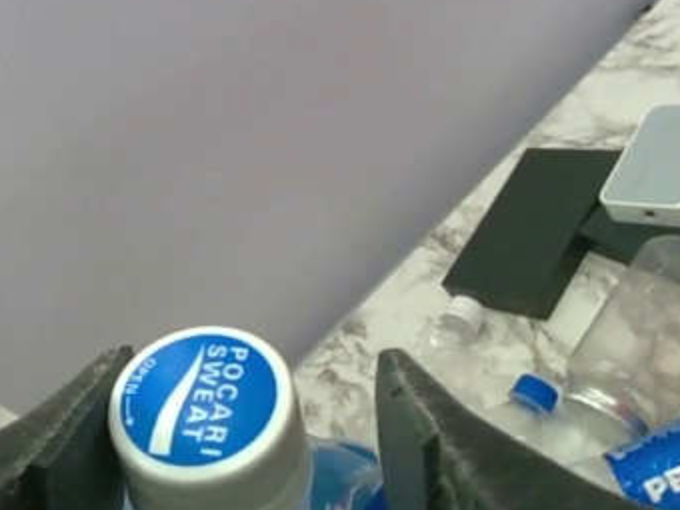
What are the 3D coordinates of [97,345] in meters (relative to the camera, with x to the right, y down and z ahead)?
(-0.227, 0.084, 0.719)

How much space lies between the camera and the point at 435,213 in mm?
832

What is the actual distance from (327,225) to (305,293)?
0.242 feet

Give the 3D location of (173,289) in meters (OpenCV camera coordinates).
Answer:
(-0.158, 0.032, 0.733)

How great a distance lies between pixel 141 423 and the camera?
4.65 inches

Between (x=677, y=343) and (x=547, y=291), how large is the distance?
10.7cm

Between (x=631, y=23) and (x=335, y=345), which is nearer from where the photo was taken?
(x=335, y=345)

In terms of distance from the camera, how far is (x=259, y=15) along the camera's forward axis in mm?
678

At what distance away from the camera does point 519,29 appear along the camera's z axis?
2.625 feet

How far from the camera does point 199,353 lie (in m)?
0.13

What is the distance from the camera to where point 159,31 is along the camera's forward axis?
0.65m

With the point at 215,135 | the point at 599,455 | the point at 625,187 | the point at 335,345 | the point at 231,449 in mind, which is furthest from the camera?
the point at 335,345

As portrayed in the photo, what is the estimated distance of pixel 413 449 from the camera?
0.335 ft

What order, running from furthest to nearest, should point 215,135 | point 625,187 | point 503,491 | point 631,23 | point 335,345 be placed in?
point 631,23, point 335,345, point 215,135, point 625,187, point 503,491

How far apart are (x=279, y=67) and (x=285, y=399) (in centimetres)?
61.2

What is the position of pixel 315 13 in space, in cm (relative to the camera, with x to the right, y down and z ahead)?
(-2.3, -21.5, 70.0)

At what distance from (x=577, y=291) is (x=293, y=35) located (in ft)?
1.07

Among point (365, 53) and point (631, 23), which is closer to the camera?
point (365, 53)

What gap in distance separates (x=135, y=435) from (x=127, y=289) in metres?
0.62

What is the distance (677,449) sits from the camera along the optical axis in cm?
44.6

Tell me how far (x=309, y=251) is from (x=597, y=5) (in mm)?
395

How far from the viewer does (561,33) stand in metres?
0.82
